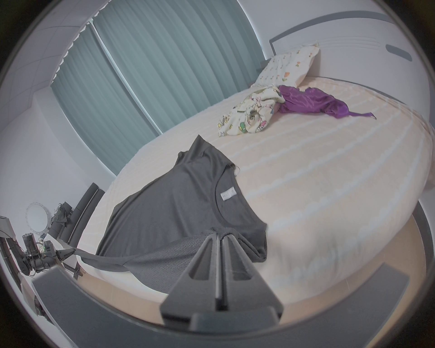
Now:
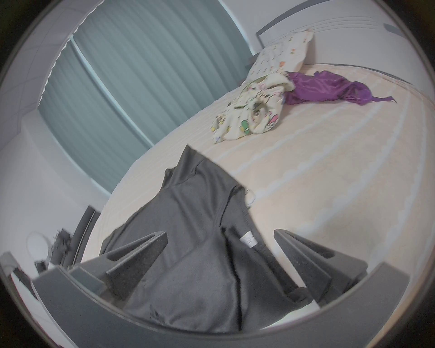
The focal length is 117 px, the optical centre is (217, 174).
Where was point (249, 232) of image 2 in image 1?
[232, 187]
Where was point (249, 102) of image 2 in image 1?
[248, 109]
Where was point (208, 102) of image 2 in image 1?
[217, 98]
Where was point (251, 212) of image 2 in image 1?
[236, 178]
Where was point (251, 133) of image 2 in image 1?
[247, 132]
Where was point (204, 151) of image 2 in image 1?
[211, 141]
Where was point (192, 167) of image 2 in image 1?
[200, 151]
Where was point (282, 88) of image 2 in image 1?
[273, 101]
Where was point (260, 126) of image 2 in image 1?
[253, 127]
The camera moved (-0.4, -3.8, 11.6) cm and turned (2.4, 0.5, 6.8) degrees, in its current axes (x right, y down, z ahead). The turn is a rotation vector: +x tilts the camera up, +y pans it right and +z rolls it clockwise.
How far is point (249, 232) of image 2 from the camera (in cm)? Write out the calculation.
Match in image 1: (232, 187)
Lens distortion: too large to triangulate
Depth: about 14.0 cm
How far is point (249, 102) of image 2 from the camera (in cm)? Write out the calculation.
Match in image 1: (248, 109)
Lens distortion: too large to triangulate
Depth: about 26.0 cm
